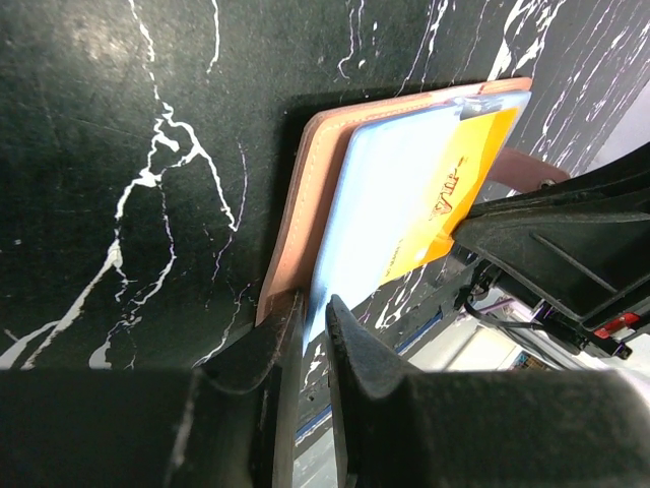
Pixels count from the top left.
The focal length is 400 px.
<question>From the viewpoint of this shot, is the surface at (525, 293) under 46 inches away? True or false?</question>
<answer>True</answer>
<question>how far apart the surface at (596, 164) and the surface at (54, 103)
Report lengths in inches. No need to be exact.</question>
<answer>Approx. 30 inches</answer>
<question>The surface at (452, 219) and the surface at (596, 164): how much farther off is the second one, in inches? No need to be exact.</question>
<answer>Approx. 17 inches</answer>
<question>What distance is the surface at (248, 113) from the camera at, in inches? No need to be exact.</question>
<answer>Approx. 4 inches</answer>
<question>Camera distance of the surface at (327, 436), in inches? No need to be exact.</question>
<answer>Approx. 15 inches</answer>
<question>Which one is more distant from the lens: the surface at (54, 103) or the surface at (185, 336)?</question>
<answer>The surface at (185, 336)</answer>
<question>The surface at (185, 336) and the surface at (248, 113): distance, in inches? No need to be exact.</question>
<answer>Approx. 3 inches</answer>
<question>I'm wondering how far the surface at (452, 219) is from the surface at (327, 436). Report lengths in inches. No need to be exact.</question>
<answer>Approx. 10 inches</answer>
